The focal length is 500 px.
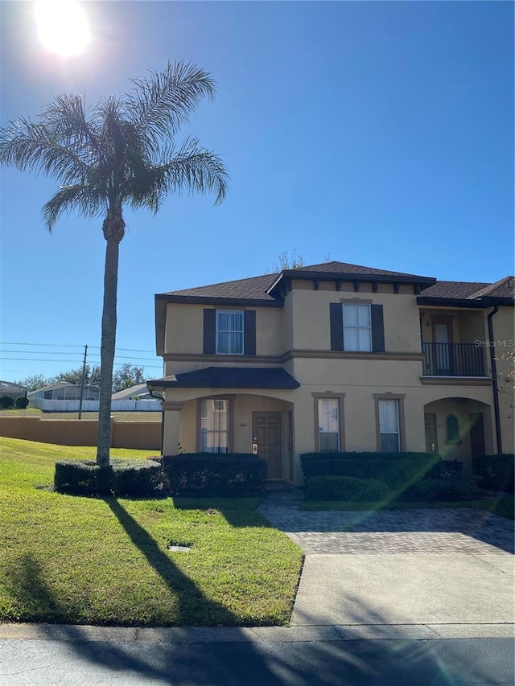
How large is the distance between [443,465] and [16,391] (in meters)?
55.0

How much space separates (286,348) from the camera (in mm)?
17438

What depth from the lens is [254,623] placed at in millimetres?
5430

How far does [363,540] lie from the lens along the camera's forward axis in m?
9.38

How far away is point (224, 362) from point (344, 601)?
11766 mm

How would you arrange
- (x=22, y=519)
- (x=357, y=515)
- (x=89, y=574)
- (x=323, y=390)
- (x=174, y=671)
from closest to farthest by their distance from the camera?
(x=174, y=671) < (x=89, y=574) < (x=22, y=519) < (x=357, y=515) < (x=323, y=390)

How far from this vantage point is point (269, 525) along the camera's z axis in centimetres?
1009

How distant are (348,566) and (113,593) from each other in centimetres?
363

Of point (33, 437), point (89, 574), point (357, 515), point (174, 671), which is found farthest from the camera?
point (33, 437)

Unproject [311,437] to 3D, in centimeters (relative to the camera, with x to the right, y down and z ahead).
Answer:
(174, 302, 1617)

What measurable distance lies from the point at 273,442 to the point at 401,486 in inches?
203

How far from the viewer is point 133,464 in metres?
13.1

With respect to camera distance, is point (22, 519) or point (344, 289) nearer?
point (22, 519)

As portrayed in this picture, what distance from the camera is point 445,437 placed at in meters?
19.0

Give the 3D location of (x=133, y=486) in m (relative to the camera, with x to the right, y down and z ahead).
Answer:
(-3.00, 3.50, 12.26)

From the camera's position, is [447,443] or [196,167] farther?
[447,443]

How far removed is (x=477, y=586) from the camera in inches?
281

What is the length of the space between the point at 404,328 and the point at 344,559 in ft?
34.9

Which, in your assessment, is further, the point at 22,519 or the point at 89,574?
the point at 22,519

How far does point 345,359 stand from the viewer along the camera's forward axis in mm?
16781

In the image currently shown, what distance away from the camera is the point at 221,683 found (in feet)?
14.0

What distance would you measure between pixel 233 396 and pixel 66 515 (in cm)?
881

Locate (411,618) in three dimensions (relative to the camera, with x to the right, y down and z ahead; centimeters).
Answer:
(179, 320, 587)
